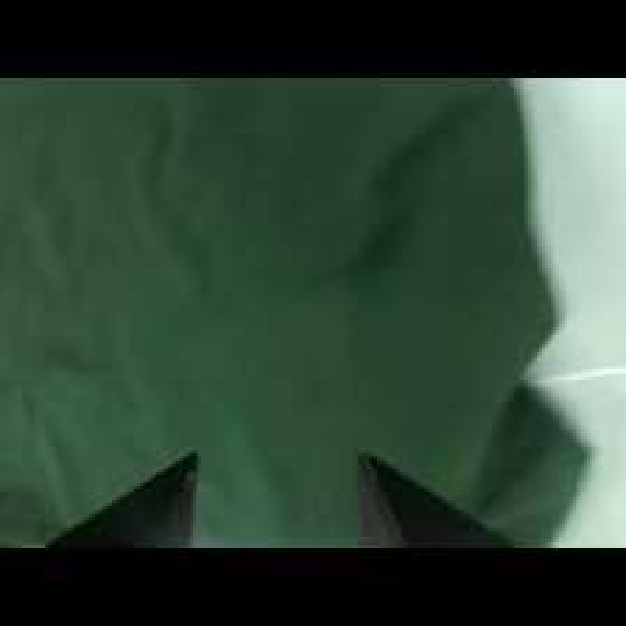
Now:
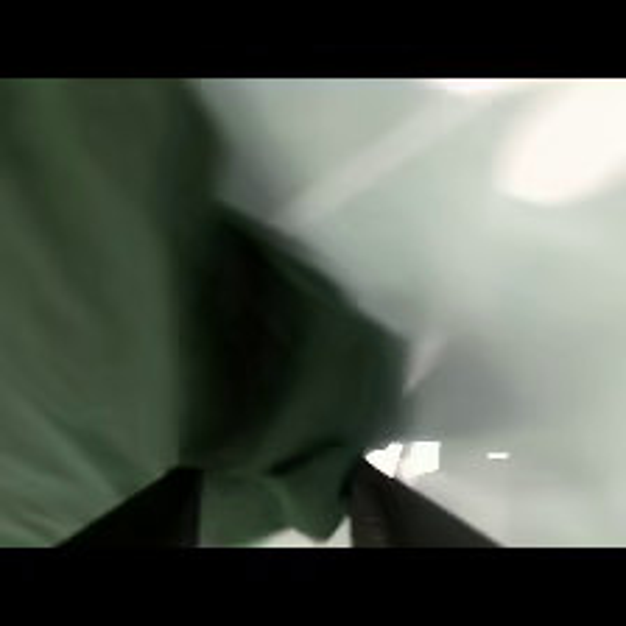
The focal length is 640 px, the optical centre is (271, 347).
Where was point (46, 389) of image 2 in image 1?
[255, 421]
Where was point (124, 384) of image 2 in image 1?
[331, 437]
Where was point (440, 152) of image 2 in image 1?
out of view
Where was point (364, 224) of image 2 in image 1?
[593, 391]
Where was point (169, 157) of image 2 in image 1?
[470, 308]
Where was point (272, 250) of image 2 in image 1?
[513, 385]
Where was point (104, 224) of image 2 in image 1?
[391, 329]
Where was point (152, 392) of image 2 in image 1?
[355, 449]
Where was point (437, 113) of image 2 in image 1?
out of view
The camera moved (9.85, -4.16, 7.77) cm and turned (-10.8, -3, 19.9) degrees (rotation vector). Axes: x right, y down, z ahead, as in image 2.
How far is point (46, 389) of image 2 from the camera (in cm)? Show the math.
In image 1: (255, 421)
Lens distortion: small
With the camera's turn undone = (255, 421) rotated by (10.8, 3, -19.9) degrees = (293, 298)
Parallax in x = 293 − 46 = 247 px
Pixels from centre = 293 − 271 = 22 px
Depth = (focal length × move right − pixels from centre × move ahead) ÷ parallax = (640 × 9.85 − 22 × 7.77) ÷ 247 = (6304 − 170.94) ÷ 247 = 6133.06 ÷ 247 = 24.8 cm
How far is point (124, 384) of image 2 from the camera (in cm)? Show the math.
In image 1: (331, 437)
Lens distortion: small
With the camera's turn undone = (331, 437) rotated by (10.8, 3, -19.9) degrees = (370, 287)
Parallax in x = 370 − 124 = 246 px
Pixels from centre = 370 − 271 = 99 px
Depth = (focal length × move right − pixels from centre × move ahead) ÷ parallax = (640 × 9.85 − 99 × 7.77) ÷ 246 = (6304 − 769.23) ÷ 246 = 5534.77 ÷ 246 = 22.5 cm
